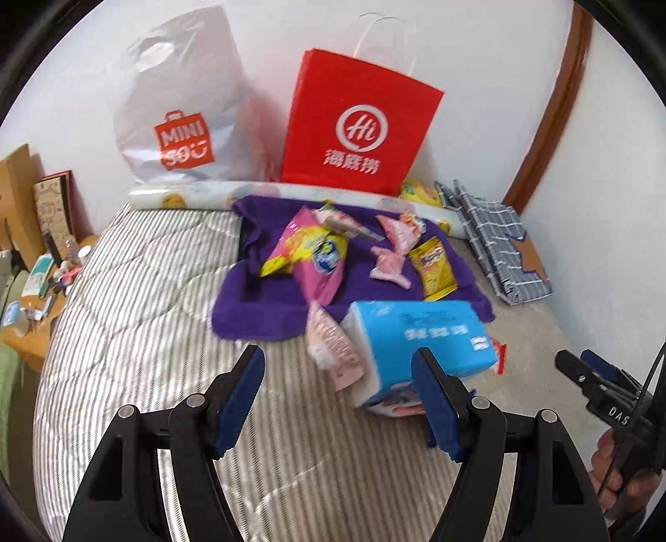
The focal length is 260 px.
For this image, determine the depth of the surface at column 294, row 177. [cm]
approx. 41.6 cm
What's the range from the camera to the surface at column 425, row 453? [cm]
approx. 19.5 cm
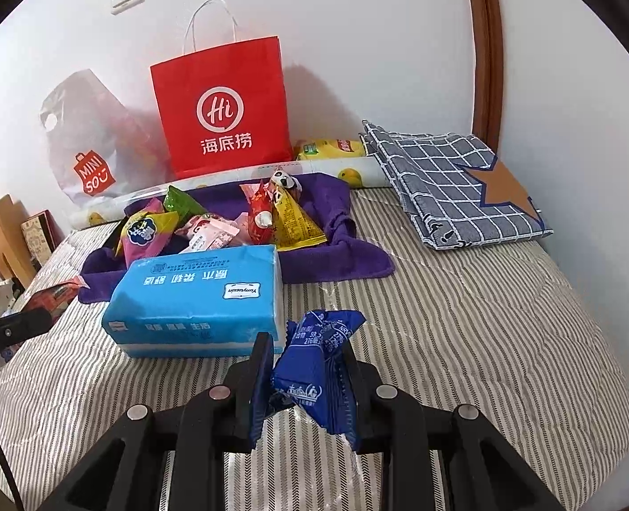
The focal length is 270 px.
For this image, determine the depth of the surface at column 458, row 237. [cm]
approx. 29.8 cm
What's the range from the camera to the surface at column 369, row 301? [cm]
approx. 25.9 cm
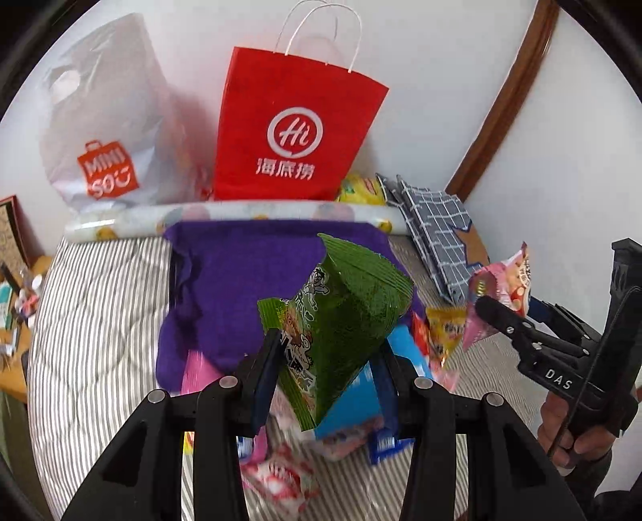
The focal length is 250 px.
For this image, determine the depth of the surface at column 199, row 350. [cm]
approx. 22.9 cm
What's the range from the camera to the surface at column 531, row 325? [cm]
approx. 12.3 cm
